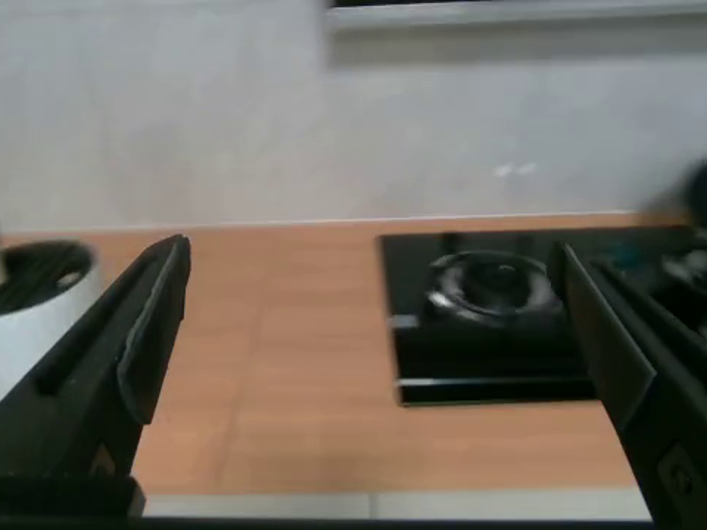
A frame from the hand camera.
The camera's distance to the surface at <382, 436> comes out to 53.2 centimetres.
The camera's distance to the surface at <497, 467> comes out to 50.4 centimetres.
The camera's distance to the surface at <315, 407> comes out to 56.9 centimetres.
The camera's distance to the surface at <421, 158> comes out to 93.9 centimetres.
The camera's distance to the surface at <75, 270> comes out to 46.3 centimetres.
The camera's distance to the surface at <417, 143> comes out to 92.3 centimetres.
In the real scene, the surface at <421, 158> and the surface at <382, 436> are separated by 57.8 centimetres, point to point.
